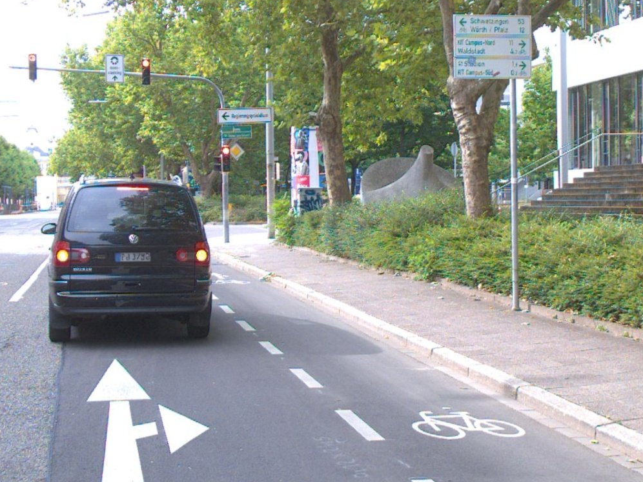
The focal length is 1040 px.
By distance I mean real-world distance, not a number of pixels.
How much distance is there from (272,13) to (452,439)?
70.1 ft

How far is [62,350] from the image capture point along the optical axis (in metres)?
11.0

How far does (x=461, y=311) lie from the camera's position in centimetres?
1315

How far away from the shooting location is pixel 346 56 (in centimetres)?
2702

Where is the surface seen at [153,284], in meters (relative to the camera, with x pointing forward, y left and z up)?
(10.85, 1.74, -0.43)

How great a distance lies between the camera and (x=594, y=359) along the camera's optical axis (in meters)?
9.30

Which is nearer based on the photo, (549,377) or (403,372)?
(549,377)

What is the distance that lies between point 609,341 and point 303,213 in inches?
891

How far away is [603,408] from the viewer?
7.35 metres

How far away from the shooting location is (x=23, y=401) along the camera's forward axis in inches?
324

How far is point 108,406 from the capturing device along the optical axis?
789 centimetres

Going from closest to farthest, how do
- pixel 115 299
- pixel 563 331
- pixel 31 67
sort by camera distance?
pixel 115 299
pixel 563 331
pixel 31 67

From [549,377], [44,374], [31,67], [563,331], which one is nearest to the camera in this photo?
[549,377]

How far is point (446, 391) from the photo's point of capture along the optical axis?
8.52 m

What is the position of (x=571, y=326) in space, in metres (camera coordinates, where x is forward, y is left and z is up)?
(11.28, -2.71, -0.89)

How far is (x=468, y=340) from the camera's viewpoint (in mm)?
10839

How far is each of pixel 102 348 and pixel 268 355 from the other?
1871 millimetres

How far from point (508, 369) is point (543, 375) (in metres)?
0.49

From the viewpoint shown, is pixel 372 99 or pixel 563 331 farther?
pixel 372 99

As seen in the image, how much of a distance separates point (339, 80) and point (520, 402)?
18.9 m

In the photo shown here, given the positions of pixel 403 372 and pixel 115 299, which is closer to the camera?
pixel 403 372

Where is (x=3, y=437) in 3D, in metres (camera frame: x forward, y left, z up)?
(6.88, 2.06, -1.22)

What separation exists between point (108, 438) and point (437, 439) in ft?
7.07
